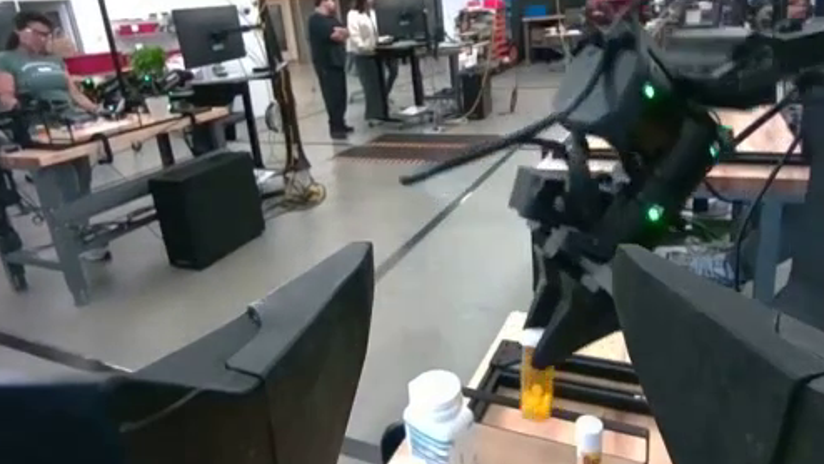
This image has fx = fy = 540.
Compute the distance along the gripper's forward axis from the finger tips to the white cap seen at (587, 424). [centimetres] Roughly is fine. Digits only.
20
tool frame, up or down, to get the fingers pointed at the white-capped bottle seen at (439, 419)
down
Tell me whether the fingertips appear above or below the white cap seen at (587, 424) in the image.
above
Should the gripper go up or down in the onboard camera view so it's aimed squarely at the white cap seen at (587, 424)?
down
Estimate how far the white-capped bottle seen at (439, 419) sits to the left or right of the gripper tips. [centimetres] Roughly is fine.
left: 2
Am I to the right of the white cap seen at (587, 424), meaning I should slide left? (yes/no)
no
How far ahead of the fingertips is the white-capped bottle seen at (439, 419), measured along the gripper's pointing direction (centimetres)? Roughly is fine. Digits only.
22
